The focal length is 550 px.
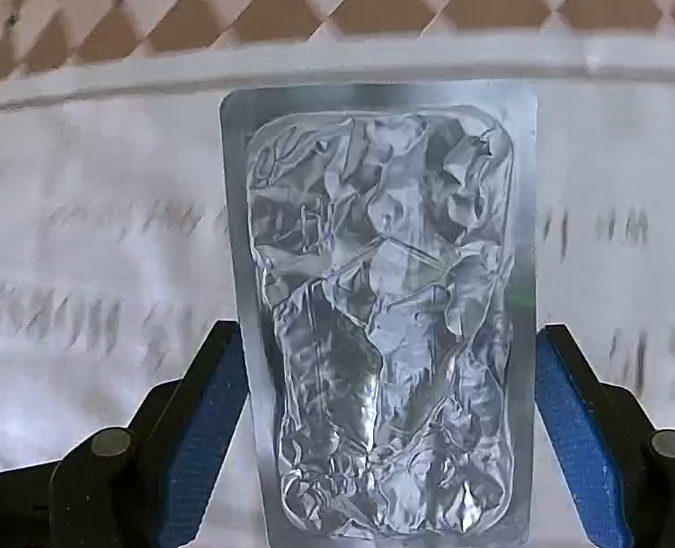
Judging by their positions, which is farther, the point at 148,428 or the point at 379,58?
the point at 379,58

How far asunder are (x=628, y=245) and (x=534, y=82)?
8.8 centimetres

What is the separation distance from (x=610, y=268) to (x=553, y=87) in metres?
0.089

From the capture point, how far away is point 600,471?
77 mm

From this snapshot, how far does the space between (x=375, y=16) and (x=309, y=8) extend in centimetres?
3.8

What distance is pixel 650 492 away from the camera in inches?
2.76

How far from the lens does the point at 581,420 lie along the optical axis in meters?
0.088

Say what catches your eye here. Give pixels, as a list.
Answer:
- flat silver foil blister pack (384,299)

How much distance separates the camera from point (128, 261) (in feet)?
0.948

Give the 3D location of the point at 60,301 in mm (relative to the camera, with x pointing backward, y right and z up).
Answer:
(-301, -165, -21)

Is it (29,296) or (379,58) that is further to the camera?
(29,296)

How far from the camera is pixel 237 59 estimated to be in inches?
11.15

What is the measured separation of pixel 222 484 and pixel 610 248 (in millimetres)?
216

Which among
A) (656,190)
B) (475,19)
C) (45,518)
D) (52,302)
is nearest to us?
(45,518)

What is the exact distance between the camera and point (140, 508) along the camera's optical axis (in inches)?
2.99

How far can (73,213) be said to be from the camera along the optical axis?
0.305m

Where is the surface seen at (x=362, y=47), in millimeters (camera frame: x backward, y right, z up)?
(-263, 11, 114)

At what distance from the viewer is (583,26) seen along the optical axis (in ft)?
0.758
